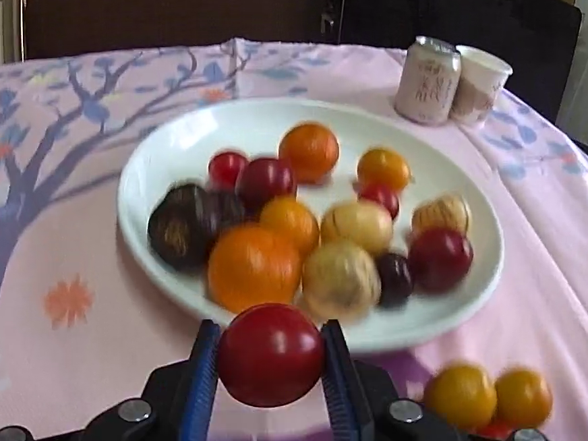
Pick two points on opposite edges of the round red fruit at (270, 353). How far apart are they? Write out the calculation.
Real size ≈ 3.0 cm
Edges: (270, 303), (270, 408)
Apparent size = 408 − 303 = 105 px
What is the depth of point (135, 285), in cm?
23.1
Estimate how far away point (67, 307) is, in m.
0.214
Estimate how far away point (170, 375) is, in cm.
9.6
